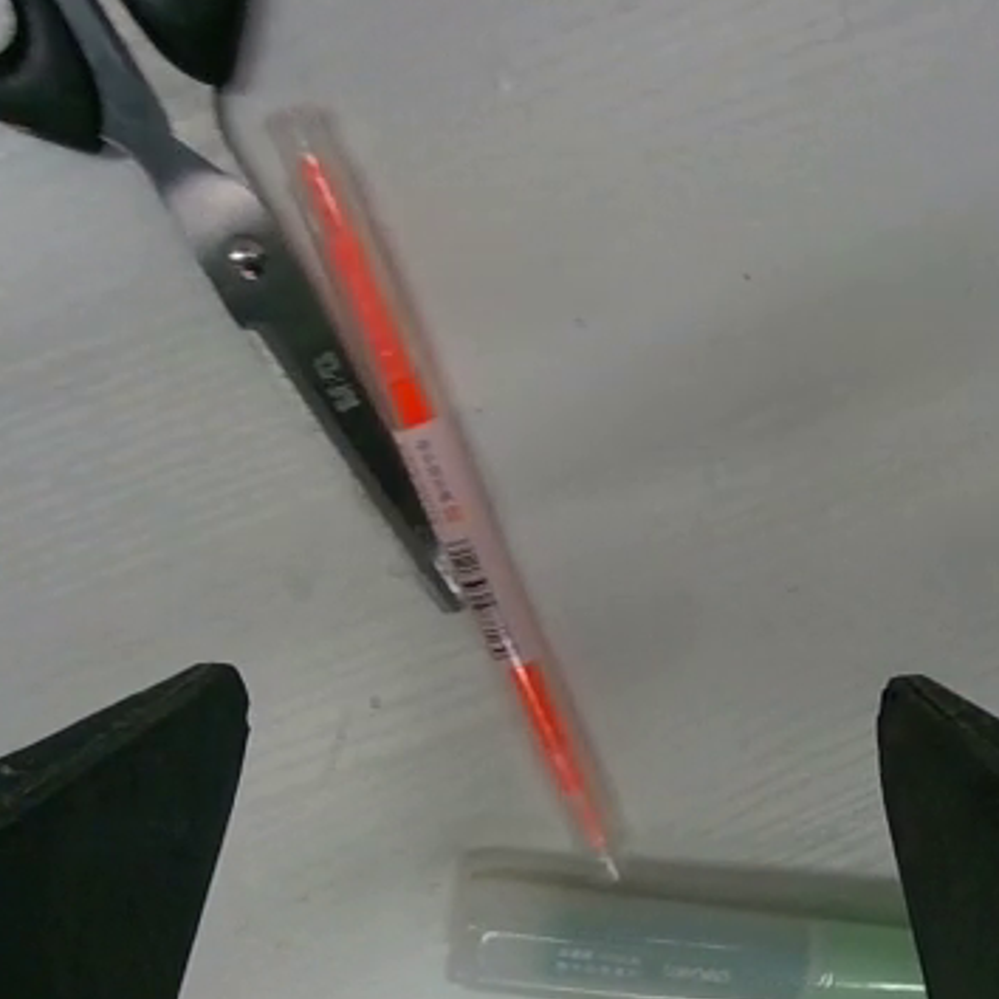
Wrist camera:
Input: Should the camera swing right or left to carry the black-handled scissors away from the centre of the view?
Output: right
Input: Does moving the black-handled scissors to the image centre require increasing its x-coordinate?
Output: yes
